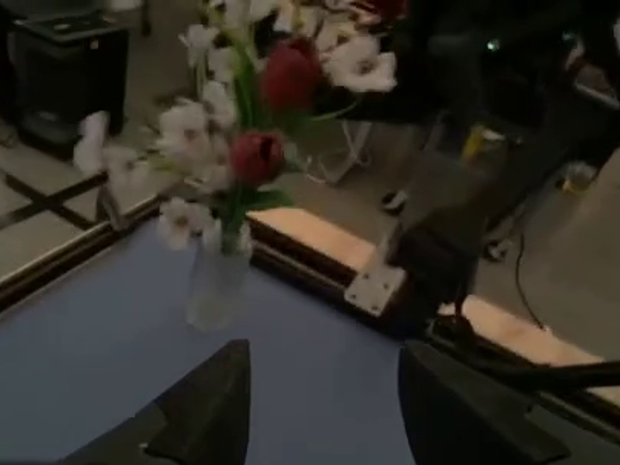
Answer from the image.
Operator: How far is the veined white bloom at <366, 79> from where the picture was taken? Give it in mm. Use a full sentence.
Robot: The picture puts the veined white bloom at <366, 79> at a depth of 341 mm.
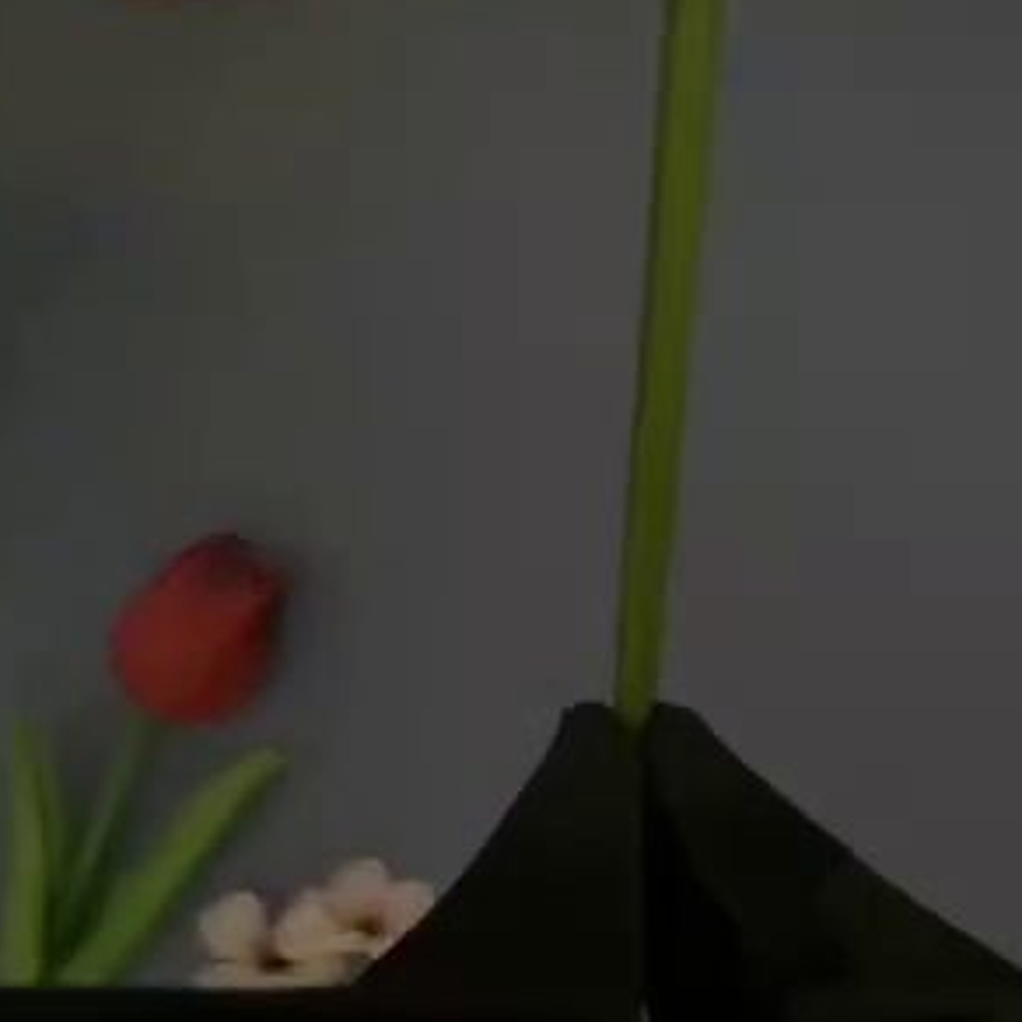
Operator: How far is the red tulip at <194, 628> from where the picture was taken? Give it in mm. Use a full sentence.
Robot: The picture puts the red tulip at <194, 628> at a depth of 257 mm.
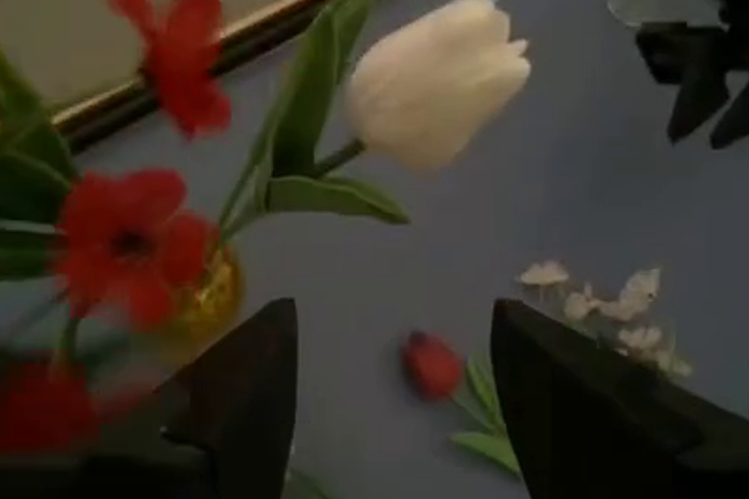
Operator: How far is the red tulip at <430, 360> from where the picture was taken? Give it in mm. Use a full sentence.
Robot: The picture puts the red tulip at <430, 360> at a depth of 414 mm.
